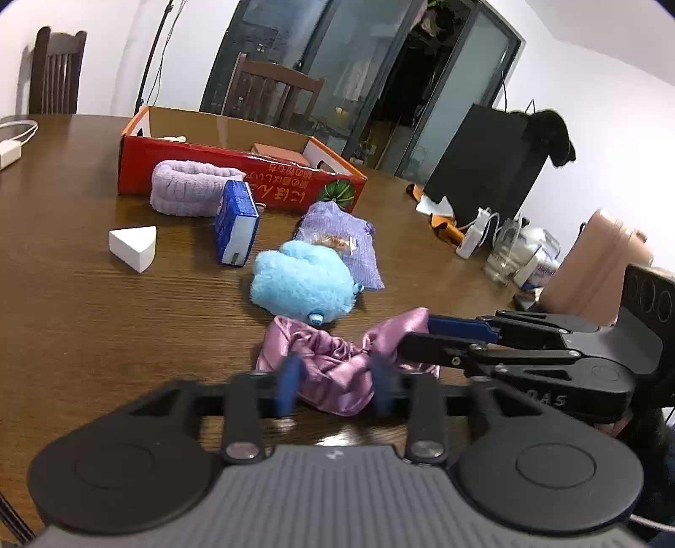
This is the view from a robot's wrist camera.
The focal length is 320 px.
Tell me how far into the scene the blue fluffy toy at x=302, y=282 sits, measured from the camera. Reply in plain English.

About 23.9 centimeters from the camera.

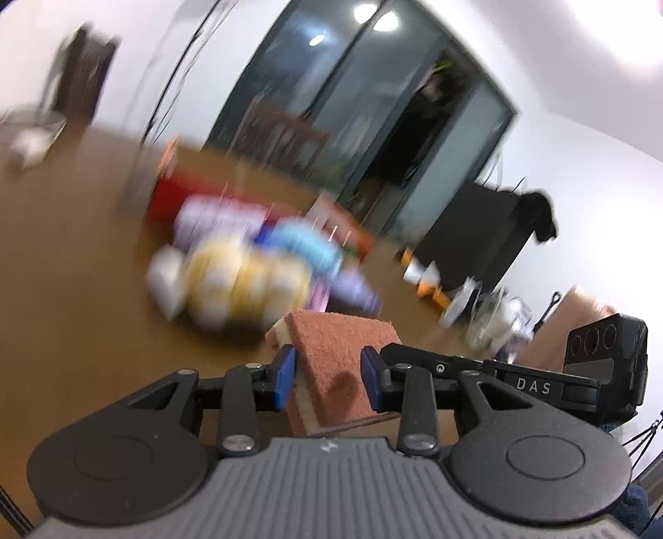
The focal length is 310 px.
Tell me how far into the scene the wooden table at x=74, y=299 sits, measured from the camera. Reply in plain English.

About 17.9 centimeters from the camera.

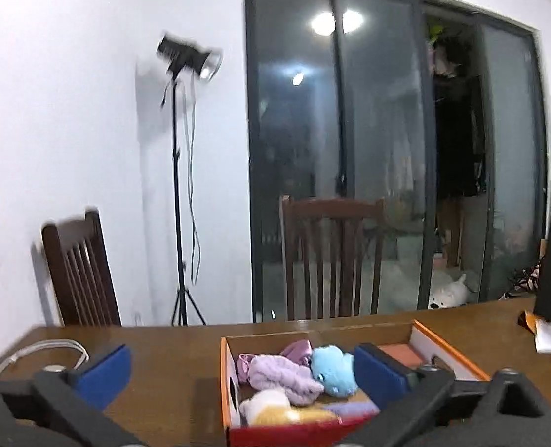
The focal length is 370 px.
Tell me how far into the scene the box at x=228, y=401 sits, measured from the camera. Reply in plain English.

About 37.5 centimeters from the camera.

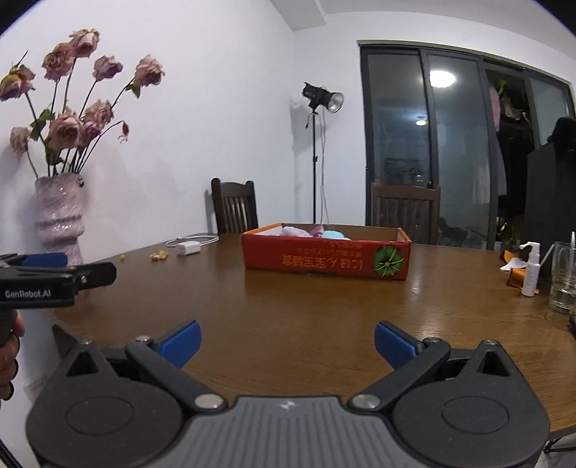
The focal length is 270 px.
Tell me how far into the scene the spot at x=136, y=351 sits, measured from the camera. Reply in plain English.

About 7.3 centimeters from the camera.

